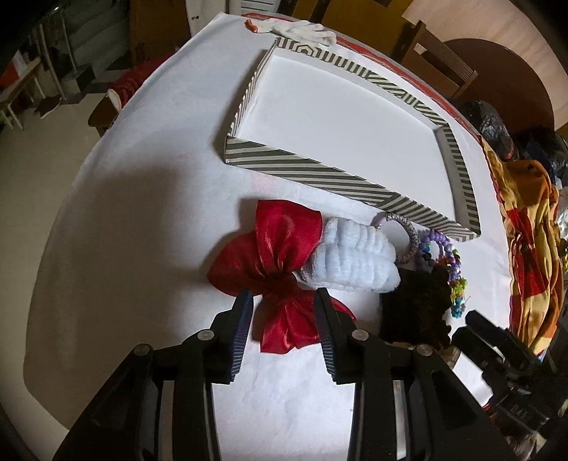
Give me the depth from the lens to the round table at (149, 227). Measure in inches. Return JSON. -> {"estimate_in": 5.8}
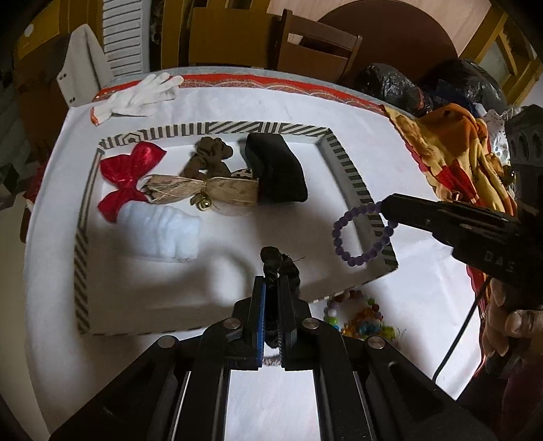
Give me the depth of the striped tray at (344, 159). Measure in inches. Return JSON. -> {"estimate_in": 11.0}
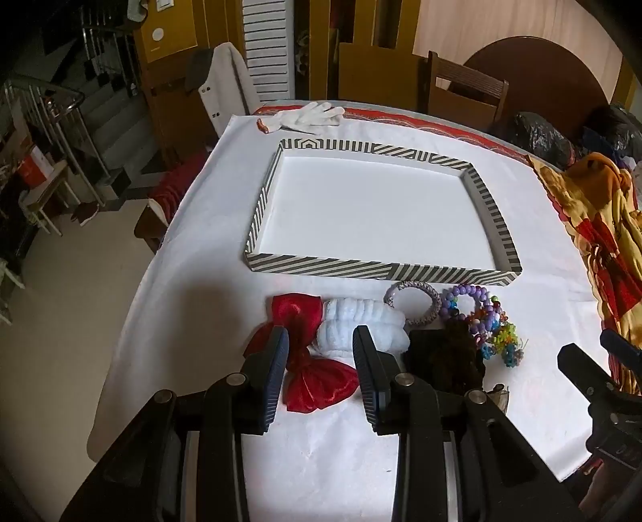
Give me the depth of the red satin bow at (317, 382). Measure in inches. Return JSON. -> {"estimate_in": 7.6}
